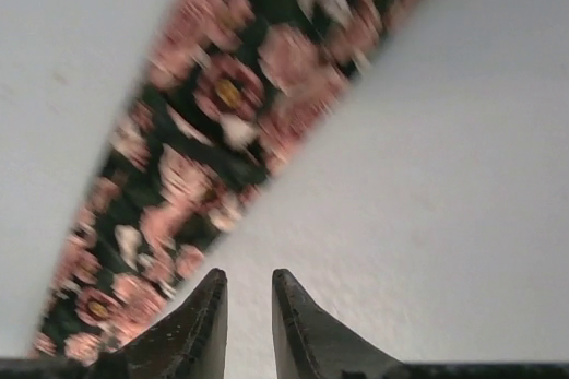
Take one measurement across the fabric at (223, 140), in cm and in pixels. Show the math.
Real span ≈ 6.5 cm
Endpoints: (145, 75), (269, 179)
Span in pixels = √((269 - 145)² + (179 - 75)²) = 162 px
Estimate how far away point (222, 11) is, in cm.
16.6
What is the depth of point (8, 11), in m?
0.192
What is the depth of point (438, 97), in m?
0.165
